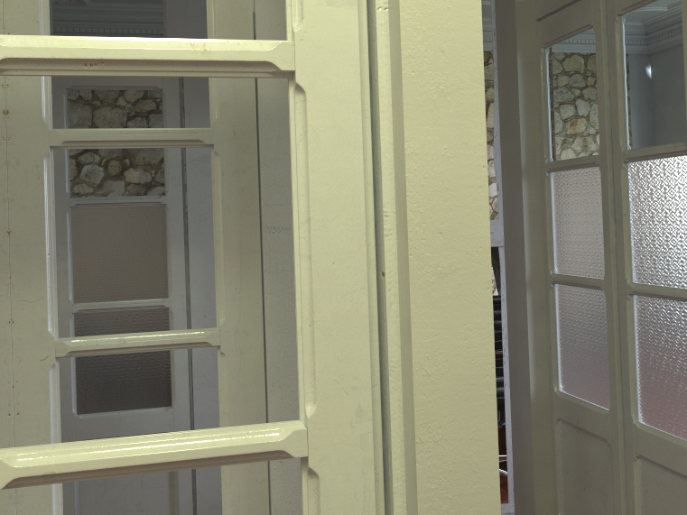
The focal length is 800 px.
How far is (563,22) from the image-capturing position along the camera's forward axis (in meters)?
2.90

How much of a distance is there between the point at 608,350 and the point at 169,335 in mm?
1648

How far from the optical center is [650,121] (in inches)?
97.4

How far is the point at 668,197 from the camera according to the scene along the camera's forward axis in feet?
7.92

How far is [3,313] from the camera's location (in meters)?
1.63

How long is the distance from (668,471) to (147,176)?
213 cm

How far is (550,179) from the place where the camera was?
122 inches

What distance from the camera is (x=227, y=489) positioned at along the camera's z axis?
1.77 meters

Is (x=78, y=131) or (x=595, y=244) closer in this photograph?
(x=78, y=131)

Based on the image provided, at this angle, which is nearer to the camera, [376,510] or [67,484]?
[376,510]

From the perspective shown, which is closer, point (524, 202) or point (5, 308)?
point (5, 308)

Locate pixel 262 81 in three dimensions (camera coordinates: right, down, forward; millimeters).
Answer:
(-178, -386, 1730)

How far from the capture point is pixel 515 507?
3.35 meters

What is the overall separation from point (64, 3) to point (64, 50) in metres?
2.49

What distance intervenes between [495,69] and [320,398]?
2881 millimetres

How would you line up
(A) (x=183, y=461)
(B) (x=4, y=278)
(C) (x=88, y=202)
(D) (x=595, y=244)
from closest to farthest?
(A) (x=183, y=461) → (B) (x=4, y=278) → (D) (x=595, y=244) → (C) (x=88, y=202)

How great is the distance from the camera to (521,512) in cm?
330

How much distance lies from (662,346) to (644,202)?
45cm

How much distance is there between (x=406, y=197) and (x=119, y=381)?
2.53 metres

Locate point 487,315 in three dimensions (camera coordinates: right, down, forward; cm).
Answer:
(16, 7, 92)

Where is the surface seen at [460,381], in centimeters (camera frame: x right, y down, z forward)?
(13, 14, 92)

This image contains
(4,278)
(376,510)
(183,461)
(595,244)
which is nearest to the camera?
(183,461)

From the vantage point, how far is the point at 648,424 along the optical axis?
2.59 metres
